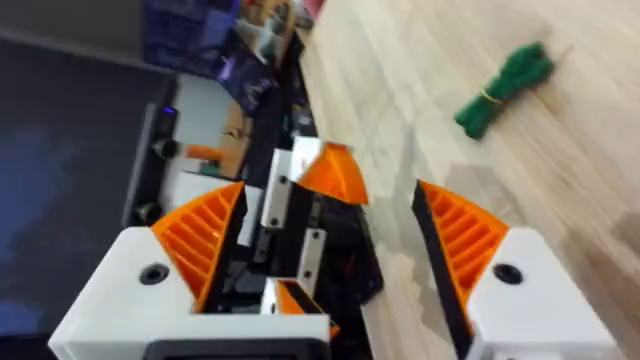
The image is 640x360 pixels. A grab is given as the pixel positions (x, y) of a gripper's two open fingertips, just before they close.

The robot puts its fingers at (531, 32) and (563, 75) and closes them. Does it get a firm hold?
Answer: No

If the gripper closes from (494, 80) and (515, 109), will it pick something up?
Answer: Yes

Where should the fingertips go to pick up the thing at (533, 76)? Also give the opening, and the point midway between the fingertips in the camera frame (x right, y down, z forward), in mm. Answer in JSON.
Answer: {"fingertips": [[488, 74], [527, 113]], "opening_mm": 63, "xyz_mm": [167, -75, 335]}

